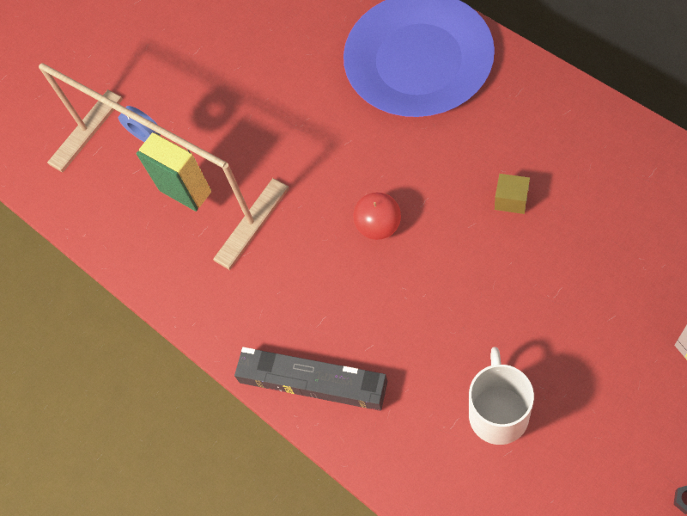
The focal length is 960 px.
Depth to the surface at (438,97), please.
1.51 m.
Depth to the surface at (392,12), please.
1.59 m.
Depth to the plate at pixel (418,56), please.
1.56 m.
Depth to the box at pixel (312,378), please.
1.32 m.
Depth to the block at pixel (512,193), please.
1.39 m.
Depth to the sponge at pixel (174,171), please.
1.34 m.
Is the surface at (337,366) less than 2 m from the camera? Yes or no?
Yes.
